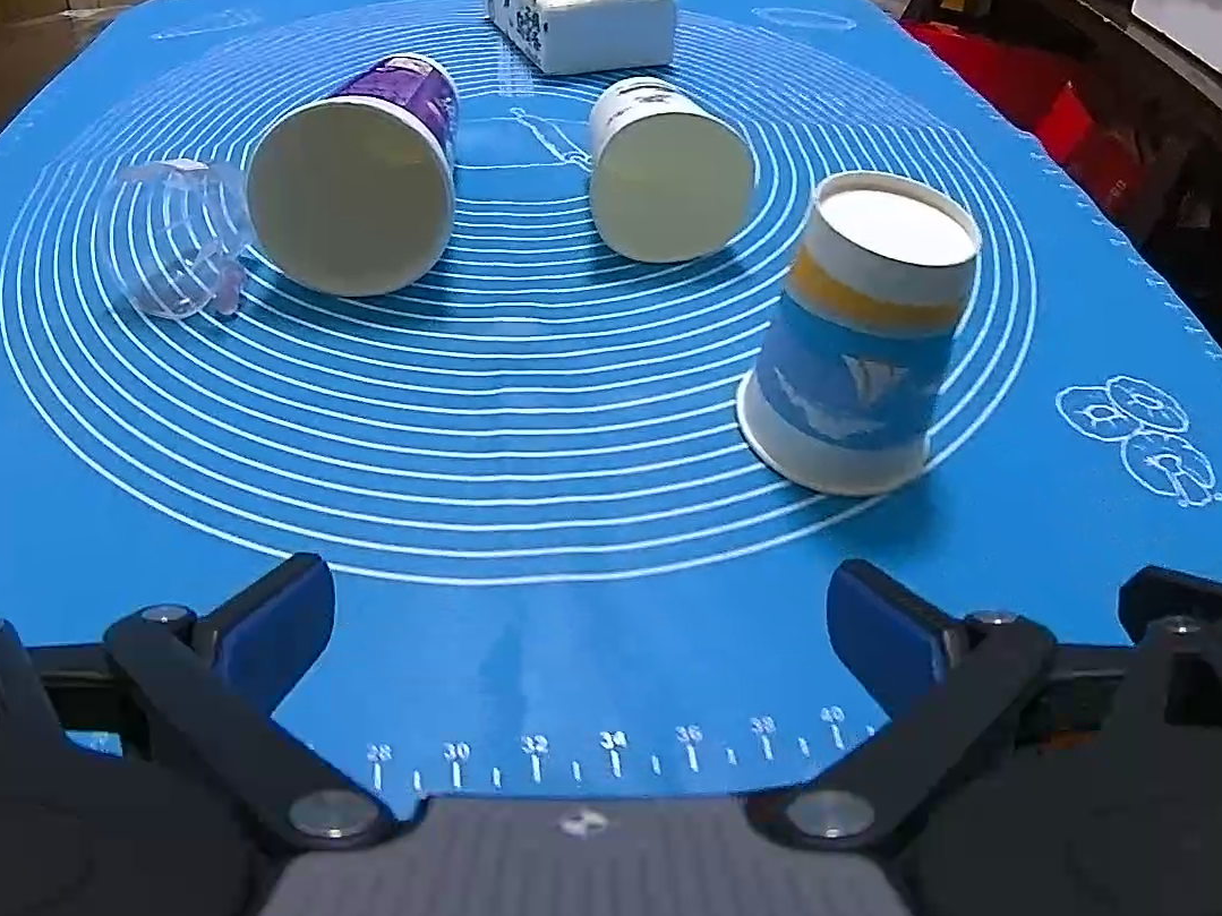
measured depth of the white cup at (671, 165) = 31.8 centimetres.
the purple cup at (359, 171) distance from viewpoint = 28.7 centimetres.
greater camera distance (the tissue box, the blue mat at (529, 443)) = The tissue box.
distance camera to the blue-and-yellow paper cup at (857, 352) = 22.5 centimetres.
the blue-and-yellow paper cup at (857, 352) actual length = 9.8 centimetres.
